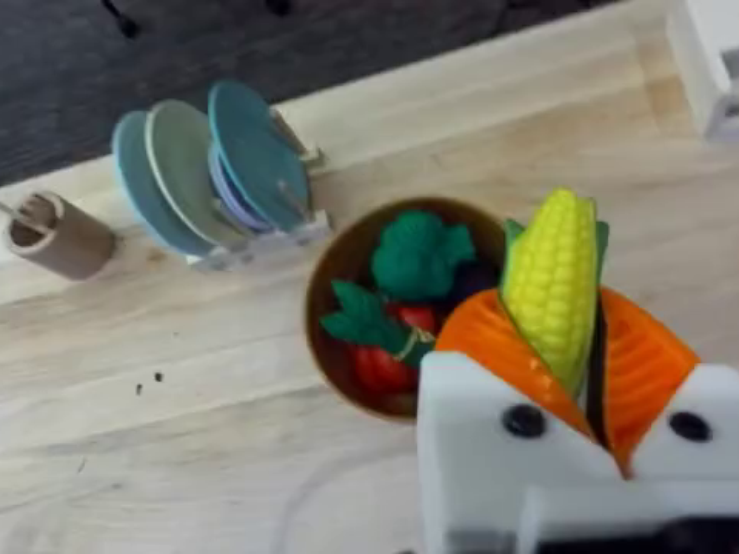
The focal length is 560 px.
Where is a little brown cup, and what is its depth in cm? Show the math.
Location: (62, 236)
Endpoints: (43, 265), (78, 209)
Span in the image = √((78 − 43)² + (265 − 209)²) = 66 px
Real span ≈ 5.5 cm
Depth = focal length × real span / span in the image = 560 × 5.5 / 66 = 46.7 cm
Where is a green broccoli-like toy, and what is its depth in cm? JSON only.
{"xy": [421, 256], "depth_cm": 32.6}
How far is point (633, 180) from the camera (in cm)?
42.7
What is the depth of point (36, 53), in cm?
203.9
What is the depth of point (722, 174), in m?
0.41
